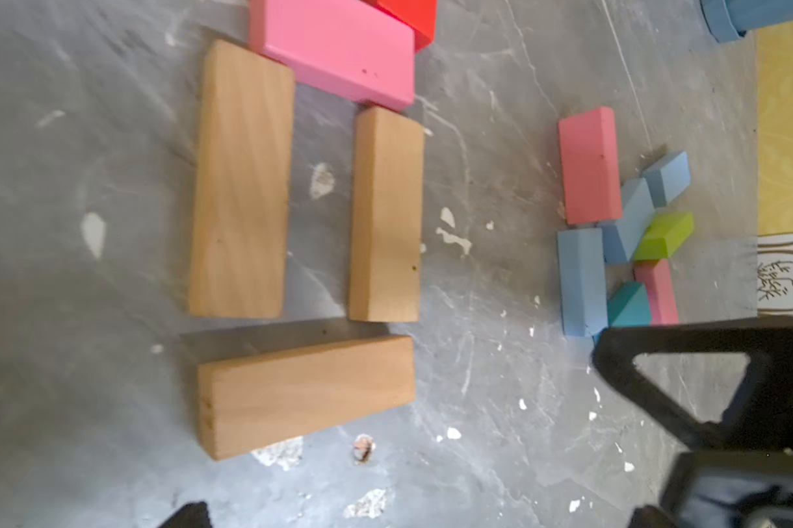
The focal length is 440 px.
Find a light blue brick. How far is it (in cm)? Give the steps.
Position in the image: (584, 280)
Edges: (579, 229), (586, 336)
Size in the image = √((586 - 579)² + (336 - 229)²) = 107 px
True size ≈ 5.9 cm
Distance = focal length · true size / size in the image = 440 · 5.9 / 107 = 24.3 cm
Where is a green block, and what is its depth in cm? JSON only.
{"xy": [670, 228], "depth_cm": 31.2}
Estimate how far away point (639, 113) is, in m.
0.347
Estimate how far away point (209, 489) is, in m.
0.134
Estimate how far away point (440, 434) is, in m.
0.199
